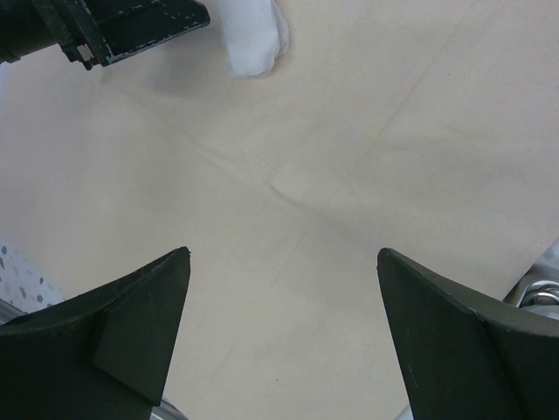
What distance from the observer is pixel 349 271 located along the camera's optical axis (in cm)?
29.4

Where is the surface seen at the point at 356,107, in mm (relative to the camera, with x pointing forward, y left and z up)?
(269, -55, 85)

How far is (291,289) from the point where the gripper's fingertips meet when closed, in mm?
179

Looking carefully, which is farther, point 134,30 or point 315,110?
point 315,110

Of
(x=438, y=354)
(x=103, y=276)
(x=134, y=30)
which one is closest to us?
(x=438, y=354)

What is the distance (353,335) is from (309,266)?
71 millimetres

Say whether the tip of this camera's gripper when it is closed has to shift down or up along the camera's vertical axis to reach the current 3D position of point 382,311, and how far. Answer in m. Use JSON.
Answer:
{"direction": "down", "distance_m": 0.063}

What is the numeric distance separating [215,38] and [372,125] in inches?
6.55

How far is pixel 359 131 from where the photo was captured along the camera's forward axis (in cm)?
27.1

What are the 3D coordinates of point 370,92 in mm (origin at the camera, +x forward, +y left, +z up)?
(262, -65, 94)

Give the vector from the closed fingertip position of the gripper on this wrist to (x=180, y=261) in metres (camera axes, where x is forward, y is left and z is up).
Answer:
(-0.013, 0.041, 0.000)

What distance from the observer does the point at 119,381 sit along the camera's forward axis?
87 millimetres

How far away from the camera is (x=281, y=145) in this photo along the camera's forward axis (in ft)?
0.99

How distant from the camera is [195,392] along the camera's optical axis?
0.40 metres

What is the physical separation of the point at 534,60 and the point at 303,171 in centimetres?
17.5

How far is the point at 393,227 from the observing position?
272 mm

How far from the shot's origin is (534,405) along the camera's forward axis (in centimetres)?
6.0

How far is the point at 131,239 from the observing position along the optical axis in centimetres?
40.0

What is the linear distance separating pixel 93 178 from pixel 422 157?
36.8cm

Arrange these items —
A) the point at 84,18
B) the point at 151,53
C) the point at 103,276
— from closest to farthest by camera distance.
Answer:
the point at 84,18 → the point at 151,53 → the point at 103,276

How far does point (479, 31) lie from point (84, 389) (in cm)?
28.1

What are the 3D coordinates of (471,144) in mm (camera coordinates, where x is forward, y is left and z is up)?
(240, -130, 50)

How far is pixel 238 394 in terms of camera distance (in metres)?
0.37

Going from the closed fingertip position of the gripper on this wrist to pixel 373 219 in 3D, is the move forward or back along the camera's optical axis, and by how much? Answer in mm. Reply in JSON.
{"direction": "forward", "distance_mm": 129}

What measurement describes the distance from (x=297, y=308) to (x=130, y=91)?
28.4 centimetres

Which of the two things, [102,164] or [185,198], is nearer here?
[185,198]

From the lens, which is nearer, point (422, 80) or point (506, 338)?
point (506, 338)
